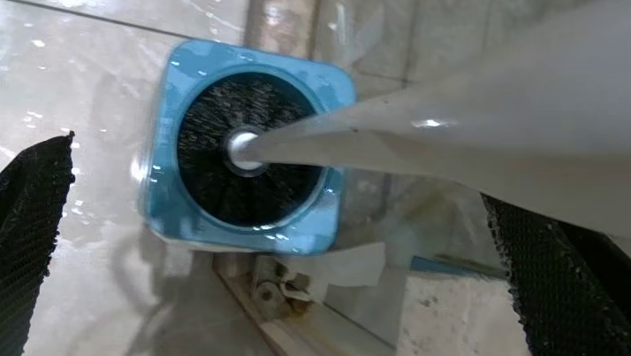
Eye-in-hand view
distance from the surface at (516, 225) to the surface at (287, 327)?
306 mm.
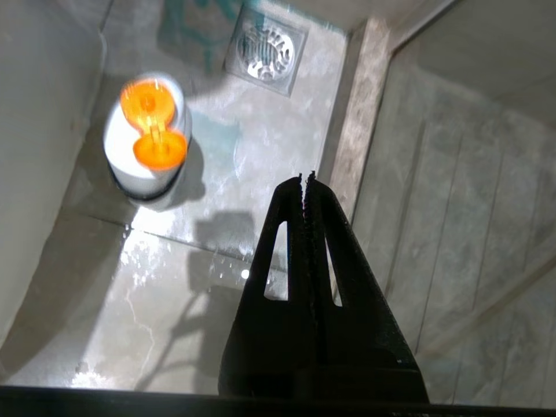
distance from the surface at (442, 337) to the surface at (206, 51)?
534 mm.
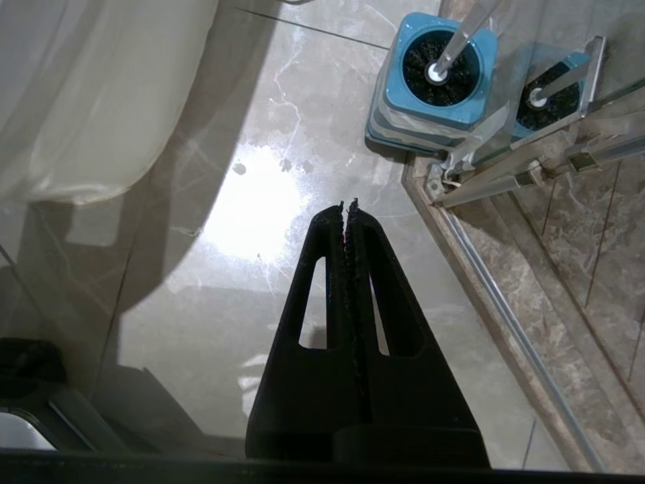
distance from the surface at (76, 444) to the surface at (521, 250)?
543 mm.
